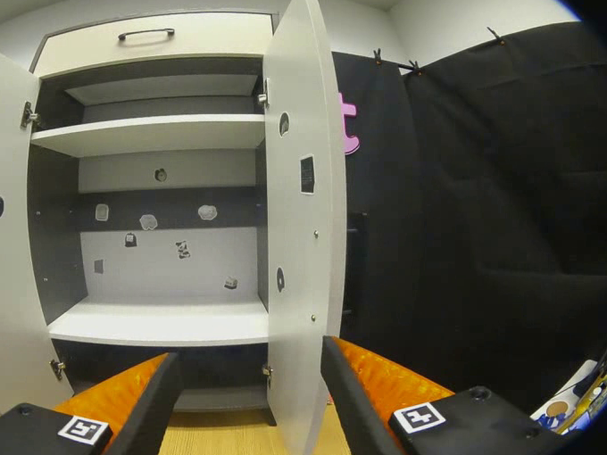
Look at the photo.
Do you think the point at (365,110) or the point at (252,200) is closer to the camera? Format: JSON
Answer:
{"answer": "point at (252,200)"}
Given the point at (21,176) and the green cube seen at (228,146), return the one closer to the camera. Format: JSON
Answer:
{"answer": null}
